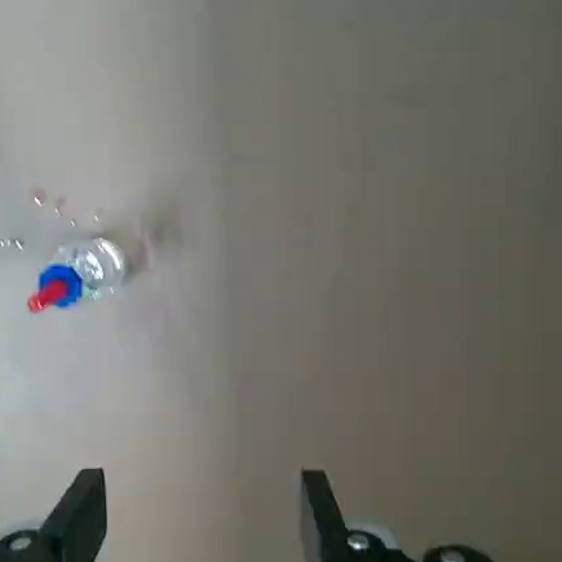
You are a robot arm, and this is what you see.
In the gripper's forward direction, the gap from the tips to the red dropper bulb measures 0.249 meters.
The hand-frame displacement from the fingertips to the bottle is 0.117 meters left, 0.060 meters up and 0.287 meters forward.
For the fingers to line up with the red dropper bulb, the hand should shift 0.134 meters left.
